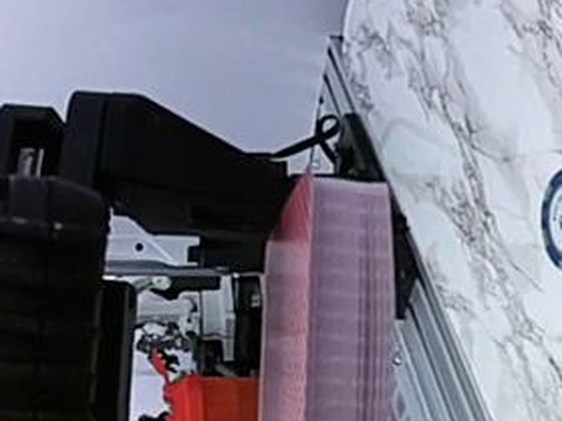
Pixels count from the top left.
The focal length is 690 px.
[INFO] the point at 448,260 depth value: 0.404m
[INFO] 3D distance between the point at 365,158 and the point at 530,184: 0.255m
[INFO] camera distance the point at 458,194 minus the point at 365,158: -0.168m
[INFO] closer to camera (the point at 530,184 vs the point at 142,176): the point at 142,176
